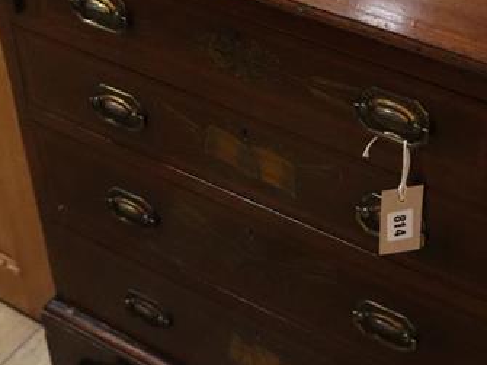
Seen from the camera, the auction tag lies at a depth of 1.8 m.
The z-distance from the camera to the spot at pixel <250, 290> is 2.1 m.
The depth of the top drawer at <274, 70> is 1.8 m.
The z-distance from the camera to the spot at pixel <138, 144> is 2.1 m.
Measured in 3D, the distance from the auction tag at <401, 220> to the top drawer at <274, 70> is 0.2 m.
Seen from the camera, the spot at pixel <258, 192> lies at a depth of 2.0 m.
